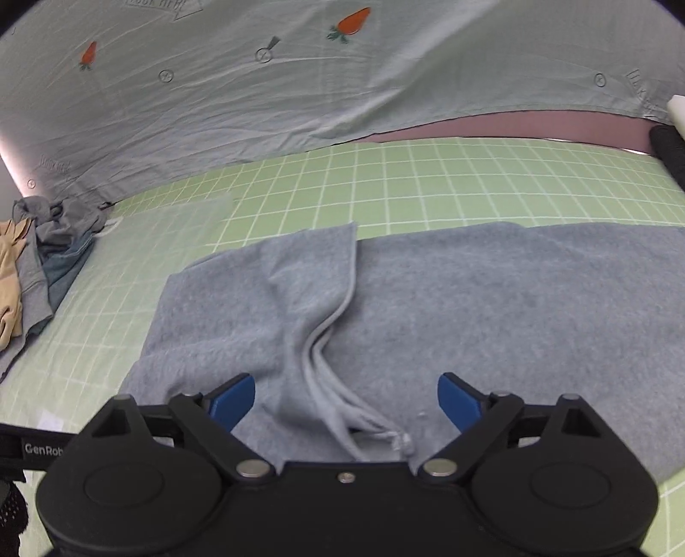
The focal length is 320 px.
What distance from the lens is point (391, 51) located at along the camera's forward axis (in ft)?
1.177

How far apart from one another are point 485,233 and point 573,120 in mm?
390

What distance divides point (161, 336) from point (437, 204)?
295mm

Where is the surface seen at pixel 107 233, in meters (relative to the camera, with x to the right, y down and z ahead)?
(-0.450, -0.119, 0.461)

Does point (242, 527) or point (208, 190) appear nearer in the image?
point (242, 527)

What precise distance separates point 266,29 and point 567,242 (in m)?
0.486

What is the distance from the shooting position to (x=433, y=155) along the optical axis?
1.327 ft

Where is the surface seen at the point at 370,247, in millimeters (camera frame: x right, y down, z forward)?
(18, -43, 267)

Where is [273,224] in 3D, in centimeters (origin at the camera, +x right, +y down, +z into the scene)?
(-8.6, -8.3, 35.1)

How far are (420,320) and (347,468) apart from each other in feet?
0.546

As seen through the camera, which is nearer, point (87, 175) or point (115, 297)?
point (115, 297)

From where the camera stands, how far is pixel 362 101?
1.390 ft

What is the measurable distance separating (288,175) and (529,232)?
1.075 ft

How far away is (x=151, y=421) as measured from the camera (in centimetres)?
7.4

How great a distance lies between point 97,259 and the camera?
407 millimetres

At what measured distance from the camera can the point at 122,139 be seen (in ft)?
1.589

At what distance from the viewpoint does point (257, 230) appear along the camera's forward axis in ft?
1.149

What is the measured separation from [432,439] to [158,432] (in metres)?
0.137

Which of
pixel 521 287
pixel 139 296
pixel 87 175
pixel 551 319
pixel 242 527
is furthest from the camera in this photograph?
pixel 87 175

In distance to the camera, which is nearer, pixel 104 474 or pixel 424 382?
pixel 104 474

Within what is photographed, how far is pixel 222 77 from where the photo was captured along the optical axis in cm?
40.6

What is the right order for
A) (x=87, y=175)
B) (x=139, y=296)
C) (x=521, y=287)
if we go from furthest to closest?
(x=87, y=175)
(x=139, y=296)
(x=521, y=287)

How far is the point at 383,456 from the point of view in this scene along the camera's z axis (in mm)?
155
